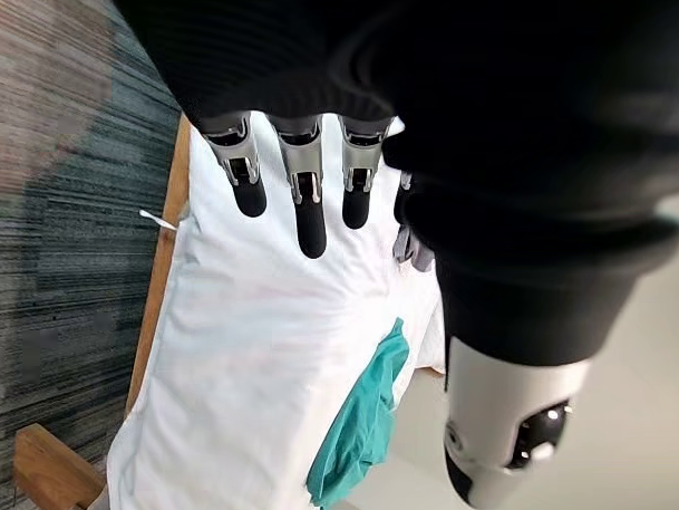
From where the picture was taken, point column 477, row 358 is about 7.1 centimeters away.
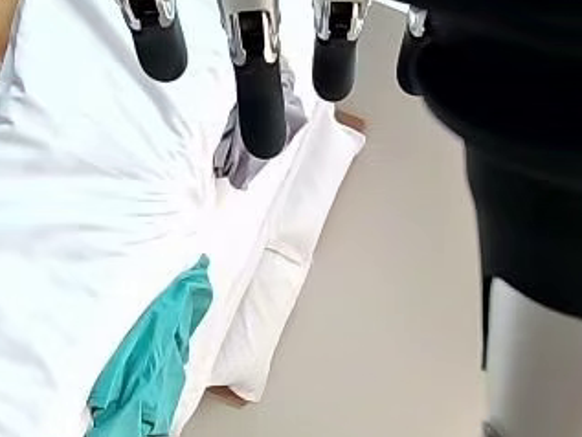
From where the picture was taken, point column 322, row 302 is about 147.0 centimeters away.
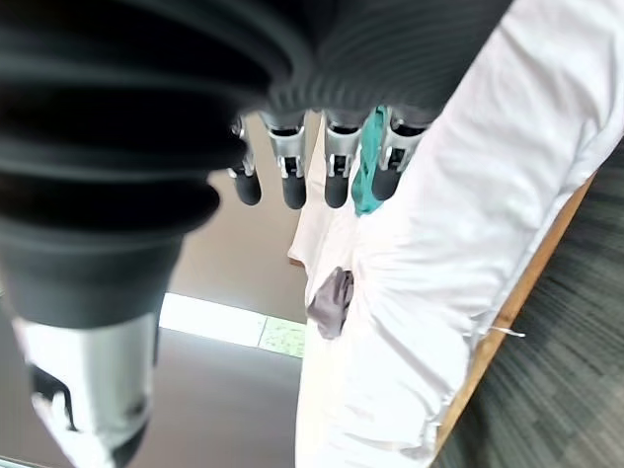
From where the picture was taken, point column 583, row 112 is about 46.3 centimeters away.
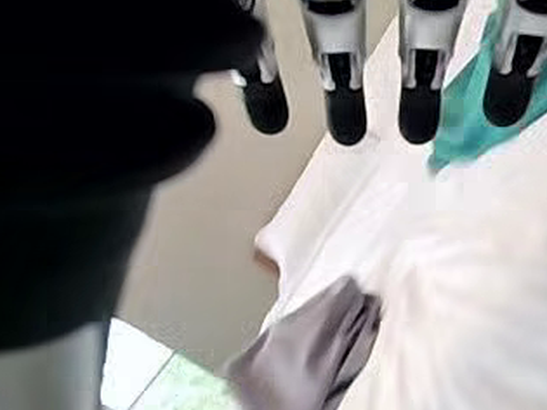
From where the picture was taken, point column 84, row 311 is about 6.9 centimeters away.
